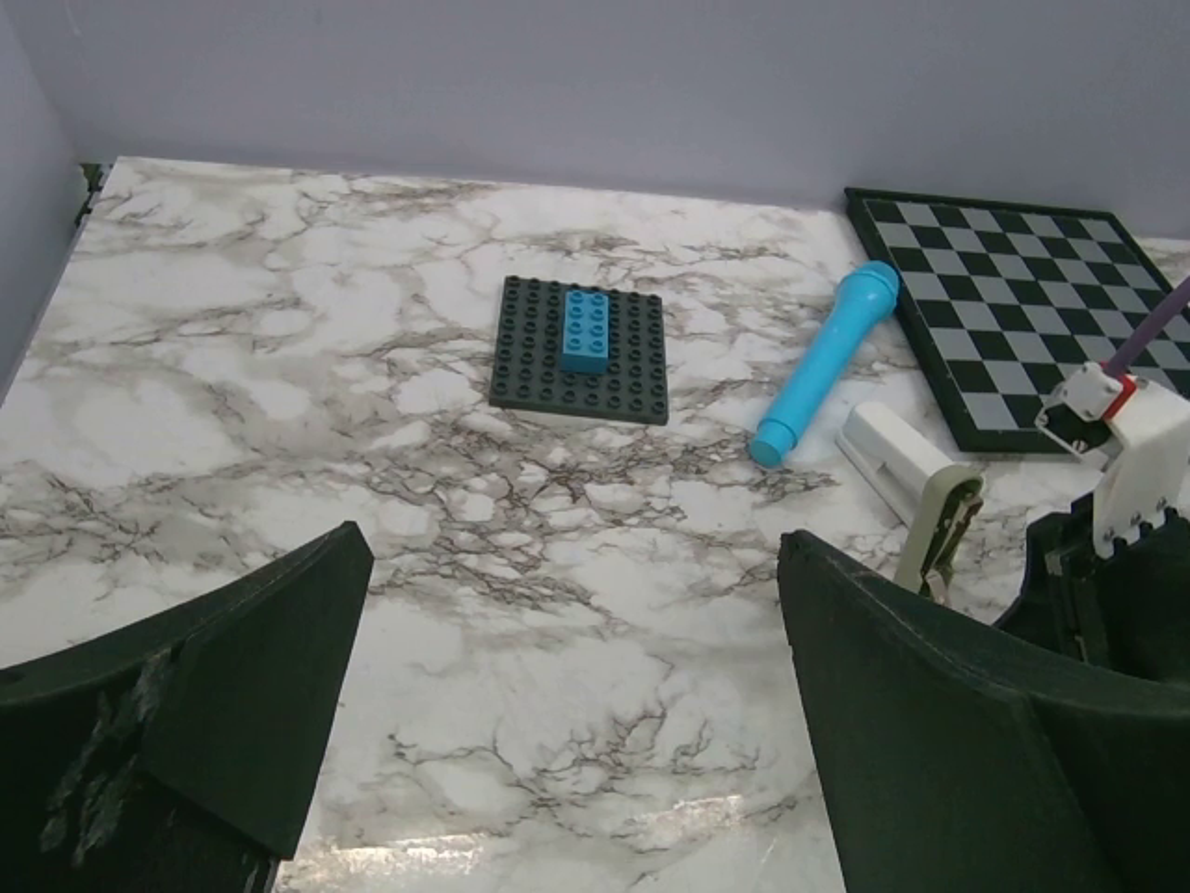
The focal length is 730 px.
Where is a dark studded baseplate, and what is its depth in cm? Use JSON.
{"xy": [528, 350], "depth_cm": 53.7}
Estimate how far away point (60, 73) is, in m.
0.560
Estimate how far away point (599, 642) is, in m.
0.423
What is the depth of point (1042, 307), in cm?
65.4
